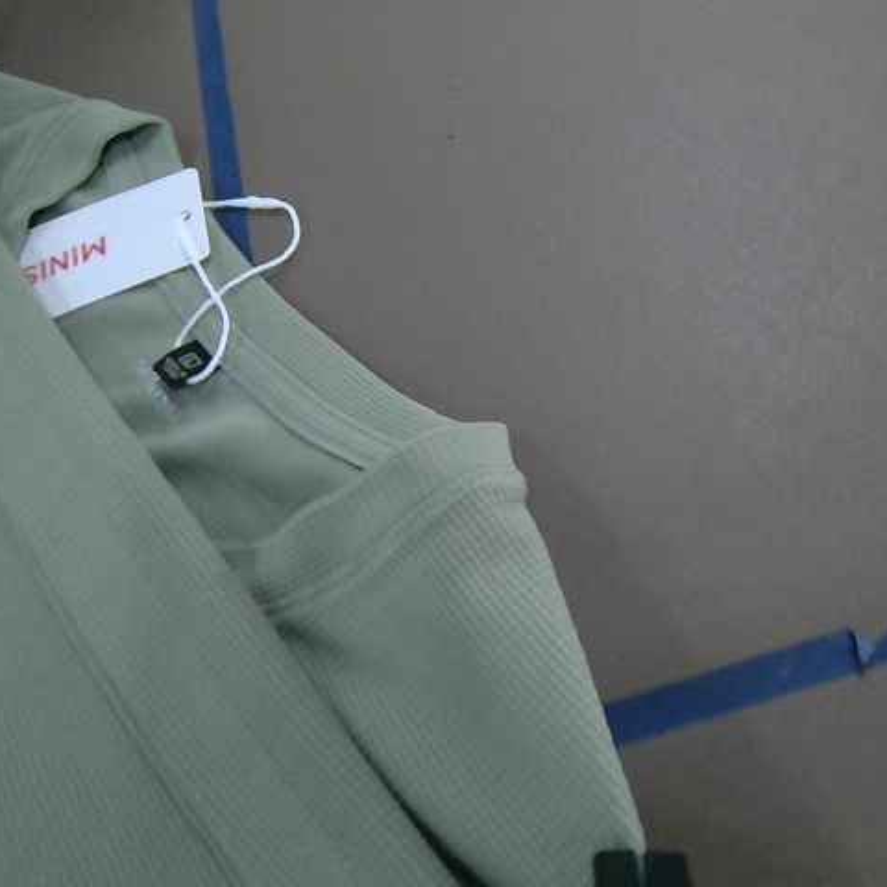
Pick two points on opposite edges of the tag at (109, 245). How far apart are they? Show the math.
Real size ≈ 5.9 cm
Edges: (28, 278), (201, 210)
Size in pixels = √((201 − 28)² + (278 − 210)²) = 186 px
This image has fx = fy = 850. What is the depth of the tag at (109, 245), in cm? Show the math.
Distance = focal length × real size ÷ size in pixels = 850 × 5.9 ÷ 186 = 27.0 cm
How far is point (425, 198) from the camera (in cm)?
26.1
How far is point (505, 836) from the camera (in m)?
0.17
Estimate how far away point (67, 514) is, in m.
0.23
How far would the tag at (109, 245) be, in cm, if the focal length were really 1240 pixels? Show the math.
Distance = focal length × real size ÷ size in pixels = 1240 × 5.9 ÷ 186 = 39.3 cm
